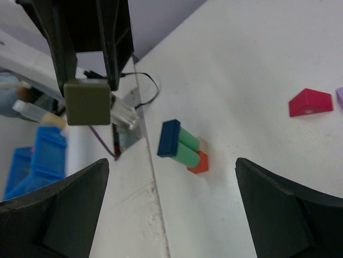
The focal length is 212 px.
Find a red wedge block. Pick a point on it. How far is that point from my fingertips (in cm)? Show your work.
Where the fingertips would meet: at (173, 158), depth ≈ 14.9 cm
Red wedge block: at (310, 102), depth ≈ 29.8 cm
Ahead = object depth - fingertip depth = 29.8 - 14.9 = 14.9 cm
Right of the fingertips ≈ 19.4 cm
Down from the fingertips ≈ -6.1 cm
Total distance = sqrt(ahead^2 + right^2 + down^2) = sqrt(14.9^2 + 19.4^2 + (-6.1)^2) = 25.2 cm
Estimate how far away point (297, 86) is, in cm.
34.9
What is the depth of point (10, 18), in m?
0.30
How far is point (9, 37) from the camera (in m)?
0.41
